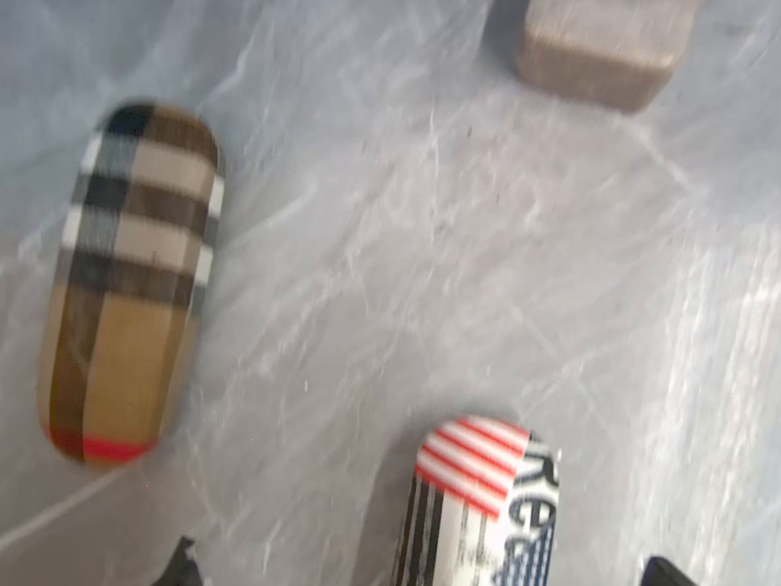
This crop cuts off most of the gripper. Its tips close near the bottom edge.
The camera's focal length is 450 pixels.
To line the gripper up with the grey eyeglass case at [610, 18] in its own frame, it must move 11 cm up.
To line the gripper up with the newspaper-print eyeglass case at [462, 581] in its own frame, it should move 1 cm right and 7 cm down.
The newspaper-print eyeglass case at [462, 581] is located 8 cm from the end effector's fingertips.
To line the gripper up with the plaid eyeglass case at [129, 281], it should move 13 cm left and 2 cm up.
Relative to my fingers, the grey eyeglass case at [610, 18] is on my right.
